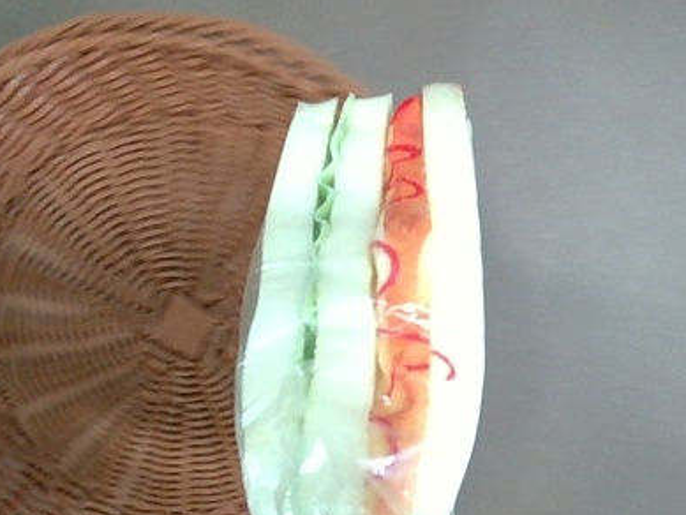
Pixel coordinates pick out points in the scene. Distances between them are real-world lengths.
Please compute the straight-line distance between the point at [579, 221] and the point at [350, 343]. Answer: ~0.255 m
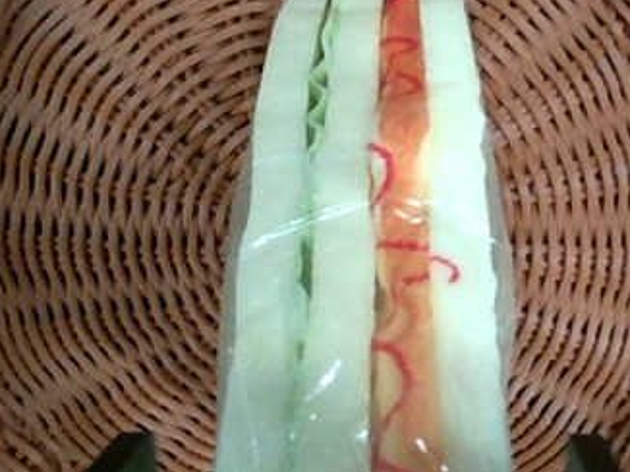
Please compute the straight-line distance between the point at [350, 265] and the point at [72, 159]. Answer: ~0.118 m
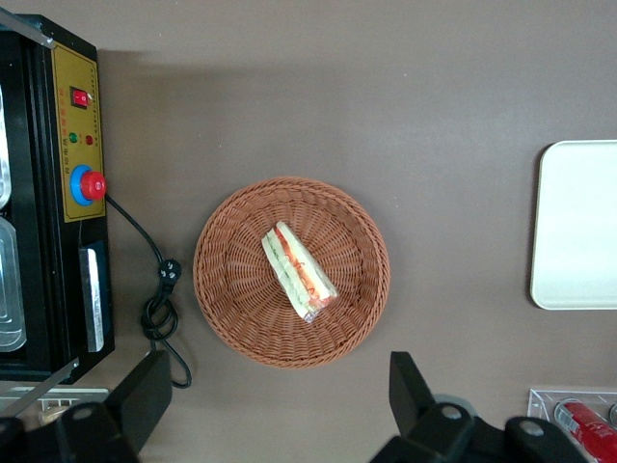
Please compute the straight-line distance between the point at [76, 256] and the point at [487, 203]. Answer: ~0.614 m
